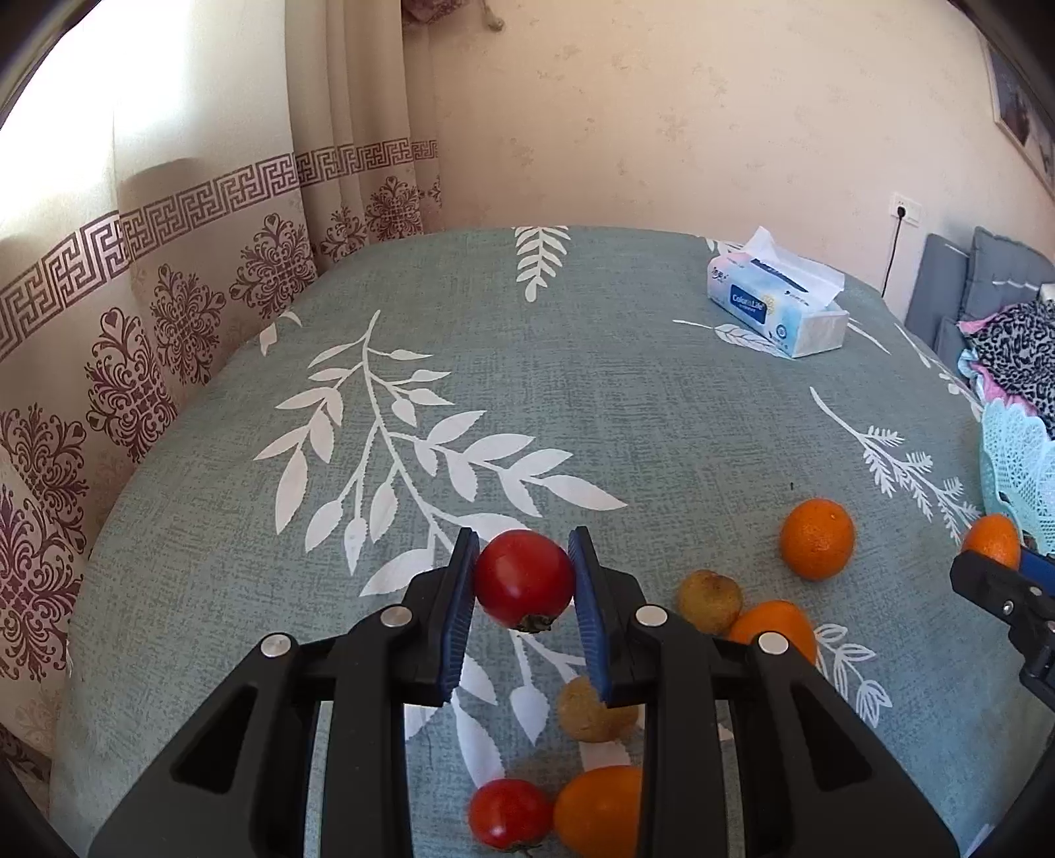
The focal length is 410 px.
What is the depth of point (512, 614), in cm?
9.8
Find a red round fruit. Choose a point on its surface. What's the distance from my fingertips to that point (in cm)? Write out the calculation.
Where the fingertips would meet: at (522, 541), depth: about 13.1 cm
Red round fruit: at (525, 576), depth: about 9.8 cm
Forward = object depth - fingertip depth = 9.8 - 13.1 = -3.3 cm
Right of the fingertips: about 0.1 cm
Down from the fingertips: about 0.1 cm
Distance = sqrt(forward^2 + right^2 + down^2) = sqrt((-3.3)^2 + 0.1^2 + 0.1^2) = 3.3 cm
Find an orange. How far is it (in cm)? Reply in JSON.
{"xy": [818, 528], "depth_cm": 14.1}
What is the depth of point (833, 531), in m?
0.138
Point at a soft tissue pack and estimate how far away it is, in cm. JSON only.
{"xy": [782, 293], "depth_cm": 28.3}
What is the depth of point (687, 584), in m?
0.144
